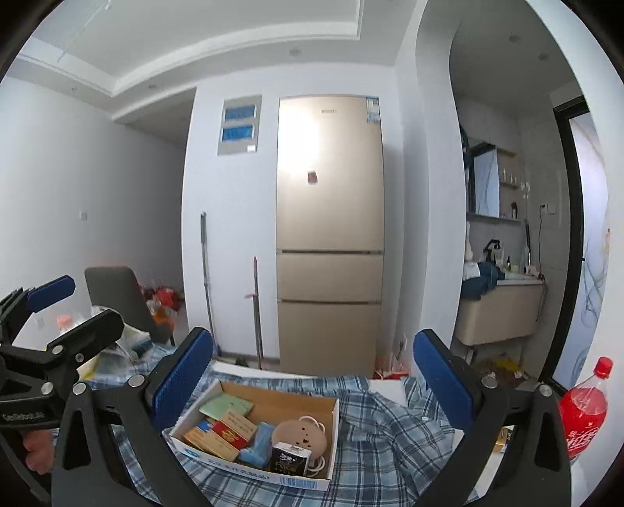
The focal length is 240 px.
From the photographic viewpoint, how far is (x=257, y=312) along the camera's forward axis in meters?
1.409

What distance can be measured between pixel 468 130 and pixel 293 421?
2.103m

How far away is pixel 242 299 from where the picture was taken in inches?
68.87

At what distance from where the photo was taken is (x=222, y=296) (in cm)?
176.2

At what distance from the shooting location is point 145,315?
3.295ft

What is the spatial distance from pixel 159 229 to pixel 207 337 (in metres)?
3.586

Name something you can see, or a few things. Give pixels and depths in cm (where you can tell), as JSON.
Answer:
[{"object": "red bottle", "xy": [585, 409]}, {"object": "vanity counter", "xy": [499, 312], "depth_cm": 111.4}]

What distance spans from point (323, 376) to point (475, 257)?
1.377 m

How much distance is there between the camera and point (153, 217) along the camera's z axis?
9.159 ft

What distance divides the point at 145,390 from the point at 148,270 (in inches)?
136.85

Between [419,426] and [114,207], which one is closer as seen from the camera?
[419,426]

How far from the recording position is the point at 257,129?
157.7 cm

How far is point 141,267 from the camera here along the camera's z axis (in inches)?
103.20

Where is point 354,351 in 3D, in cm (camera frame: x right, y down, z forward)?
(22.7, 47.5, 118.3)

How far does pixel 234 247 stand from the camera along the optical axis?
170.7 centimetres

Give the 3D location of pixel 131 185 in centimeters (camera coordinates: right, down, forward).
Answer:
(-226.5, -95.3, 229.2)

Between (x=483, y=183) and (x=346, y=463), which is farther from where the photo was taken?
(x=483, y=183)

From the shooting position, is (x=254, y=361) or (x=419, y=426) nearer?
(x=419, y=426)
